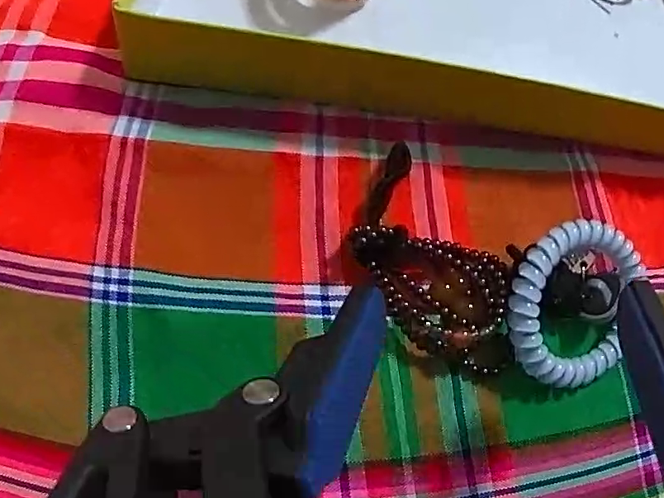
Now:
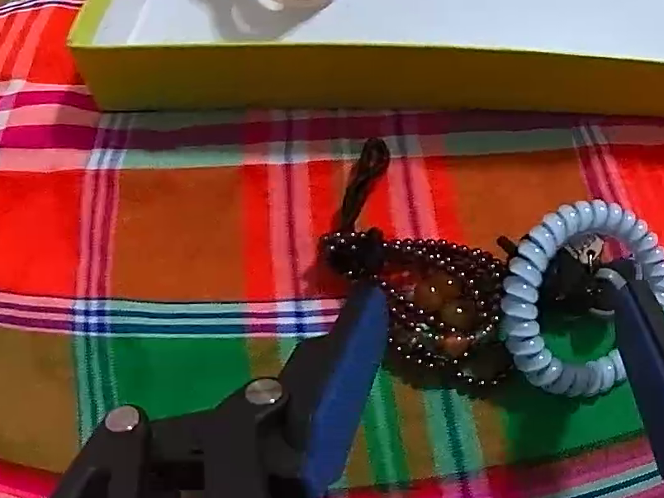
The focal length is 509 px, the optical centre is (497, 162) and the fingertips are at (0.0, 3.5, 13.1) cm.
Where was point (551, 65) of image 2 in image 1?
[556, 96]
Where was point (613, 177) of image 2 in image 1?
[601, 200]
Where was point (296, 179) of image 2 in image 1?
[326, 171]
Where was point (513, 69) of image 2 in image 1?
[523, 95]
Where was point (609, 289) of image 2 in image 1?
[599, 296]
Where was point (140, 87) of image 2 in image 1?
[173, 60]
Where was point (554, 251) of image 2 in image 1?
[557, 260]
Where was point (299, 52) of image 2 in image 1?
[334, 52]
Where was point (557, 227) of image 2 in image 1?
[561, 239]
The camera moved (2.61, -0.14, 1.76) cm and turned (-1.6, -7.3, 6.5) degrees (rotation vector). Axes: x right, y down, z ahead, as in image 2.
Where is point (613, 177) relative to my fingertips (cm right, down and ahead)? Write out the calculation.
Same point in image 1: (601, 200)
Lens distortion: small
With the camera's turn undone = (601, 200) rotated by (1.6, 7.3, -6.5) degrees = (673, 171)
Disparity in x = 673 - 613 = 60 px
Pixels from centre = 673 - 497 = 176 px
Depth = (focal length * move right - pixels from centre * move ahead) / disparity = (509 * 2.61 - 176 * 1.76) / 60 = (1328.49 - 309.76) / 60 = 1018.73 / 60 = 17.0 cm
Right of the camera = (x - centre x) * depth / focal length = (613 - 497) * 17.0 / 509 = 3.9 cm
Down from the camera = (y - centre y) * depth / focal length = (177 - 162) * 17.0 / 509 = 0.5 cm
Offset = (right, down, depth) - fingertips = (3.9, 0.5, 17.0) - (0.0, 3.5, 13.1) = (3.9, -3.0, 3.9) cm
If I closed now, would that point be between the fingertips? no
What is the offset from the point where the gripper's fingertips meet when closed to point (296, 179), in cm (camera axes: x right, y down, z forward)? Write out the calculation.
Same point in image 1: (326, 171)
Lens distortion: small
With the camera's turn undone = (326, 171) rotated by (1.6, 7.3, -6.5) degrees = (397, 172)
Disparity in x = 397 - 296 = 101 px
Pixels from centre = 397 - 497 = -100 px
Depth = (focal length * move right - pixels from centre * move ahead) / disparity = (509 * 2.61 - (-100) * 1.76) / 101 = (1328.49 - (-176)) / 101 = 1504.49 / 101 = 14.9 cm
Right of the camera ~ -6.3 cm
Down from the camera ~ 0.5 cm
Offset = (right, down, depth) - fingertips = (-6.3, 0.5, 14.9) - (0.0, 3.5, 13.1) = (-6.3, -3.0, 1.8) cm
If I closed now, would that point be between the fingertips? no
